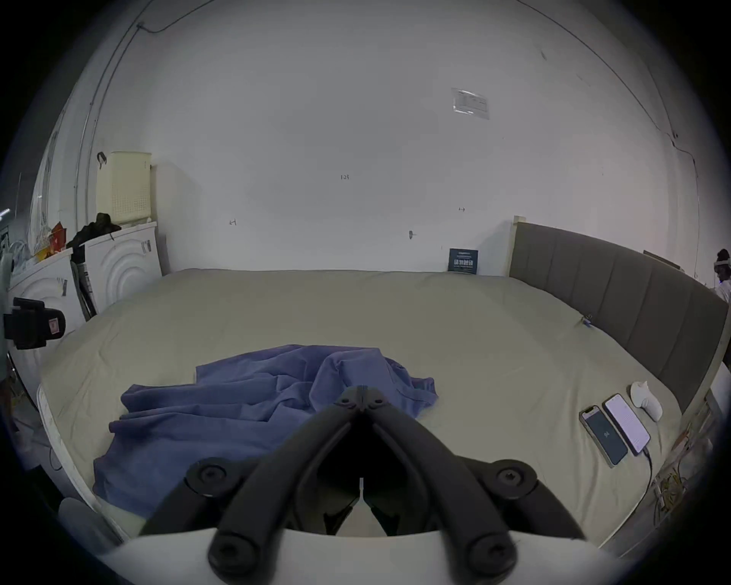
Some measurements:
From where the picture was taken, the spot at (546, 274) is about 73 centimeters away.
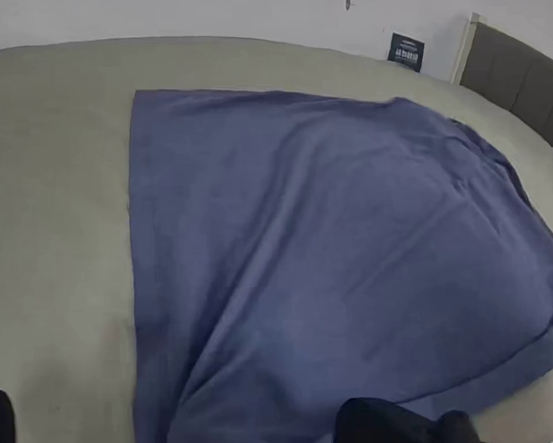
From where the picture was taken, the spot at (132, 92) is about 45 centimeters away.
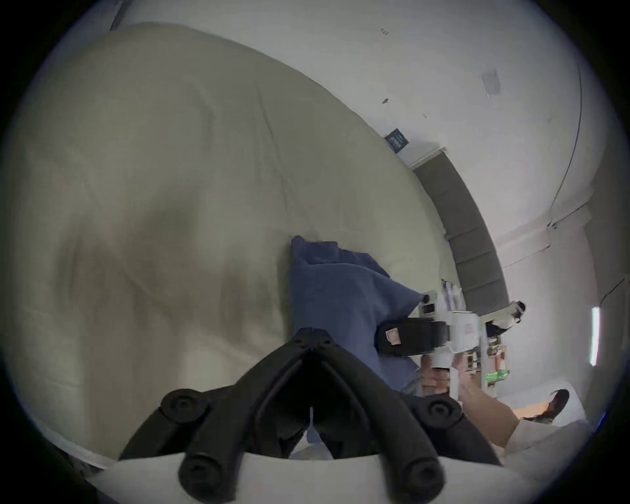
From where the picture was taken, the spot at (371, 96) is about 78 centimeters away.
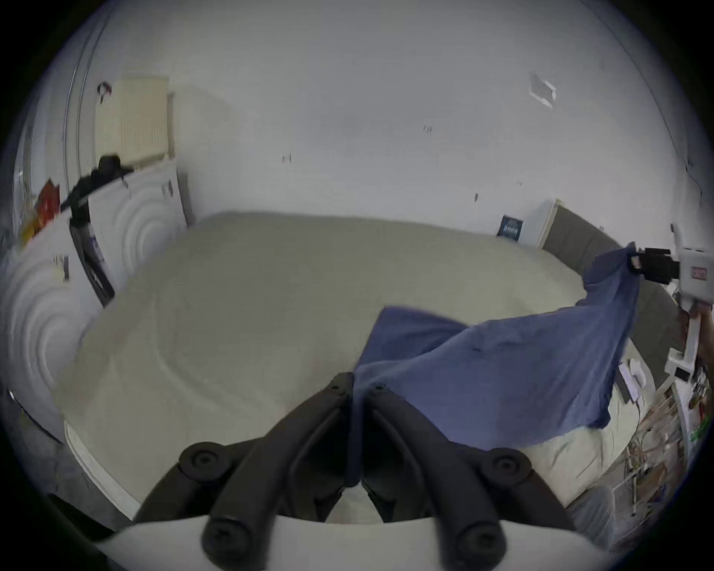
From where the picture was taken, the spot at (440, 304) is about 51 centimeters away.
